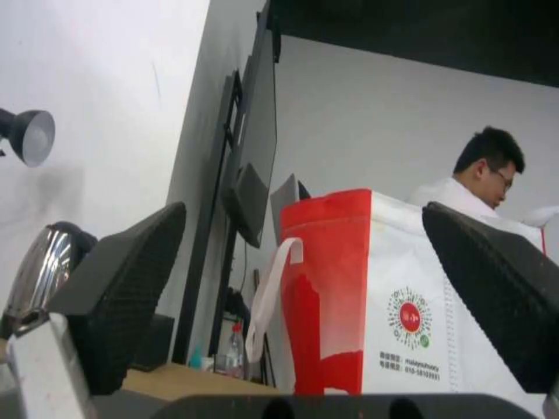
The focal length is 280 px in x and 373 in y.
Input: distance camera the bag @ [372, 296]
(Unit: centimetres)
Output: 30.1
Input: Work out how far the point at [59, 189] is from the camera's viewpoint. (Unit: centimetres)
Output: 97.6
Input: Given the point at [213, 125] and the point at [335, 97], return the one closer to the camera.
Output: point at [213, 125]
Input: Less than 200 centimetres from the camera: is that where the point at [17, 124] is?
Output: yep
